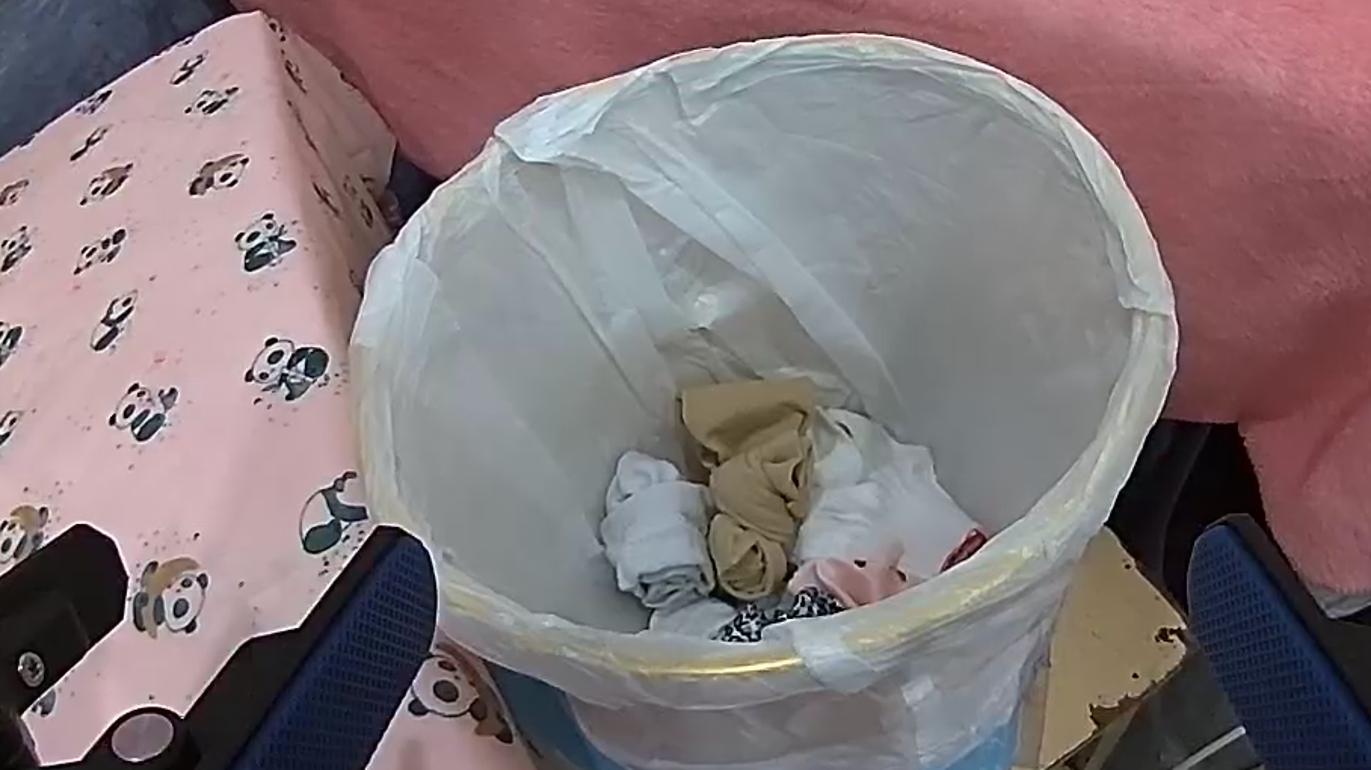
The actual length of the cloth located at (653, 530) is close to 69 millimeters.
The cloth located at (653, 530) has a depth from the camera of 393 millimeters.
